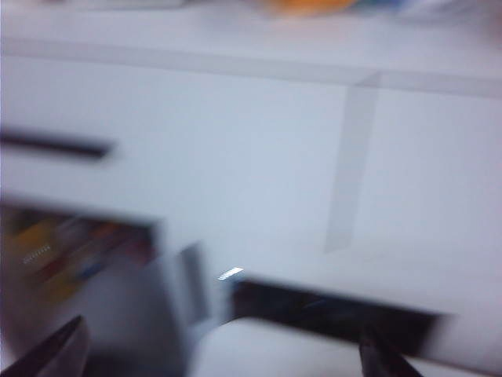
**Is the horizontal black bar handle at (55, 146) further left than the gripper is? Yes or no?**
Yes.

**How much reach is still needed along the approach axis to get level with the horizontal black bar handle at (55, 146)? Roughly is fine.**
0.27 m.

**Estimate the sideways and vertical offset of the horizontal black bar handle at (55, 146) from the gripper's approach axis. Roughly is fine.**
0.20 m left, then 0.07 m down.

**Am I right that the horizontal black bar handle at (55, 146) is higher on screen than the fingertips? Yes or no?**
Yes.

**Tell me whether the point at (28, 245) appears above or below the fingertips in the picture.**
Above.

